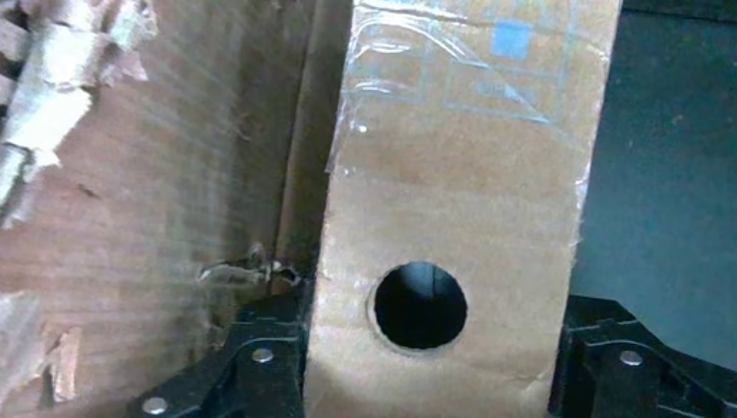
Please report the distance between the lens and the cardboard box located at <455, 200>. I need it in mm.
I'd estimate 127 mm.

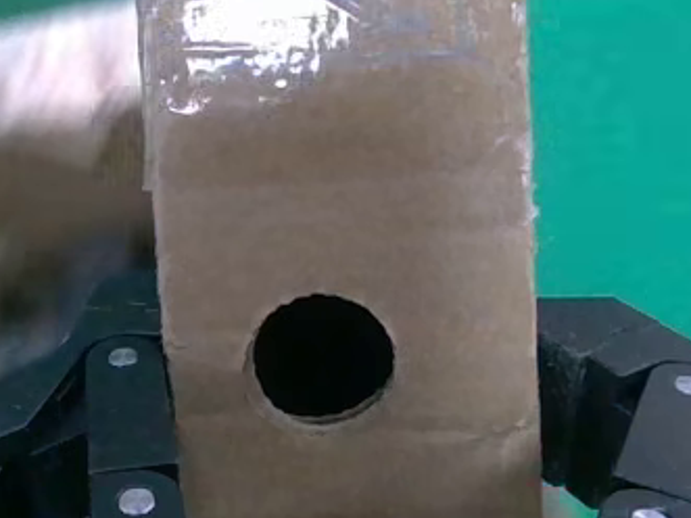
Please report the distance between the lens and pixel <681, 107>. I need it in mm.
I'd estimate 631 mm.

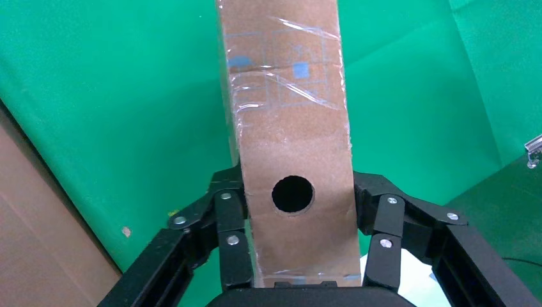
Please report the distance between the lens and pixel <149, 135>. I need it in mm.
I'd estimate 326 mm.

